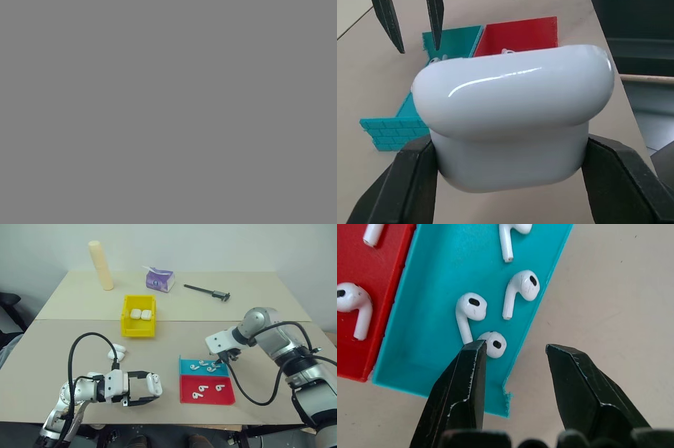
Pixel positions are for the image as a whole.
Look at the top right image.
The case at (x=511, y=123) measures 44 millimeters across.
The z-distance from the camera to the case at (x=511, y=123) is 70 millimeters.
